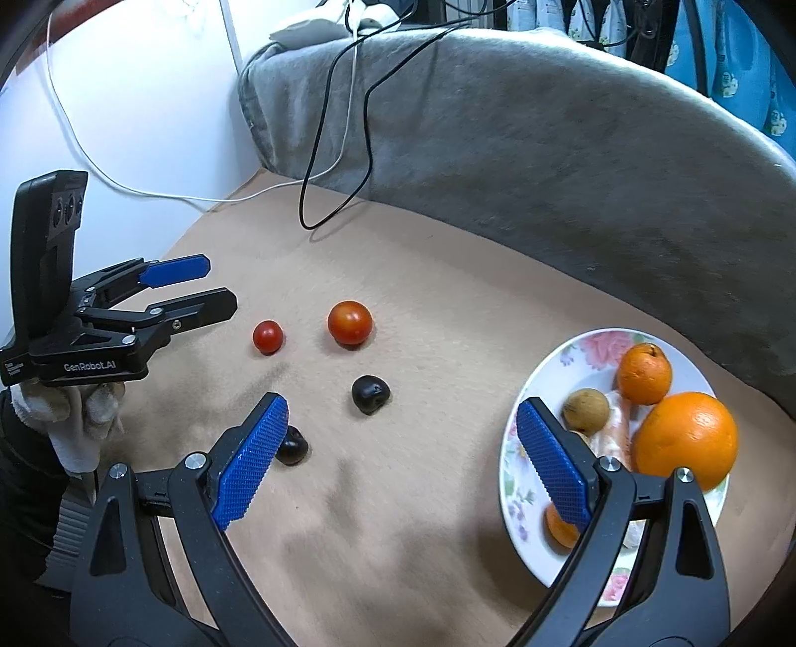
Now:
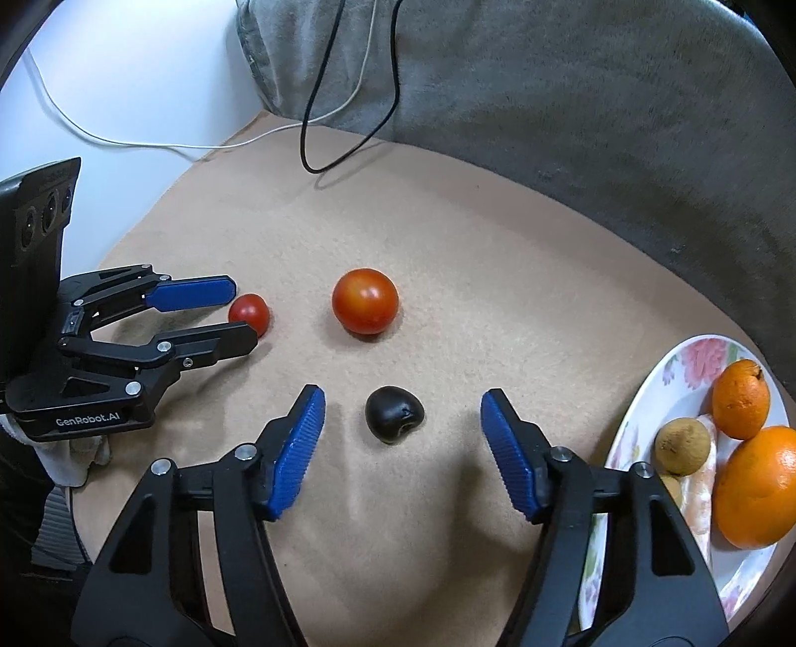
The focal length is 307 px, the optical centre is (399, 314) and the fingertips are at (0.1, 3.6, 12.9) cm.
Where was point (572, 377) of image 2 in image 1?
[496, 366]
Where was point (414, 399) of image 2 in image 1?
[383, 383]
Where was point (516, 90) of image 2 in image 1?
[455, 161]
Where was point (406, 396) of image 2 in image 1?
[378, 381]
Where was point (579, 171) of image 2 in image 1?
[507, 218]
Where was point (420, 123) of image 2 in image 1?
[389, 186]
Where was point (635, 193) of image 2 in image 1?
[550, 229]
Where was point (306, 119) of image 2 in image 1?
[304, 182]
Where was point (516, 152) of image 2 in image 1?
[460, 207]
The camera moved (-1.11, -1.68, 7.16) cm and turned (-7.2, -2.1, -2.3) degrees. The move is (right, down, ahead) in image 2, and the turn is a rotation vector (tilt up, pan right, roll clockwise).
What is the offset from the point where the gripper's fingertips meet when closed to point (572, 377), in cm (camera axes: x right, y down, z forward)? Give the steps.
Same point in image 1: (496, 366)
Lens distortion: too large to triangulate
Depth ≈ 12.9 cm
Right of the camera ≈ 8.4 cm
Down from the camera ≈ 3.1 cm
Offset = (right, down, depth) - fingertips = (8.4, 3.1, 12.9) - (0.1, 3.6, 12.9) = (8.3, -0.5, 0.0) cm
Is that point where the fingertips would close? no
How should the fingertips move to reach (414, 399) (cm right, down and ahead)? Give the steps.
Same point in image 1: (383, 383)
Lens distortion: small
Corrected for the turn = (383, 383) rotated by (7.2, 2.1, 2.3) degrees = (393, 343)
Disparity in y = 343 - 399 = -56 px
Pixels from centre = 343 - 314 = 29 px
Depth = (focal length * move down - pixels from centre * move ahead) / disparity = (307 * (-1.68) - 29 * 7.16) / (-56) = (-515.76 - 207.64) / (-56) = -723.4 / (-56) = 12.9 cm
Right of the camera = (x - centre x) * depth / focal length = (414 - 399) * 12.9 / 307 = 0.6 cm
Down from the camera = (y - centre y) * depth / focal length = (399 - 314) * 12.9 / 307 = 3.6 cm
Offset = (right, down, depth) - fingertips = (0.6, 3.6, 12.9) - (0.1, 3.6, 12.9) = (0.5, 0.0, 0.0) cm
Is that point where the fingertips would close? yes
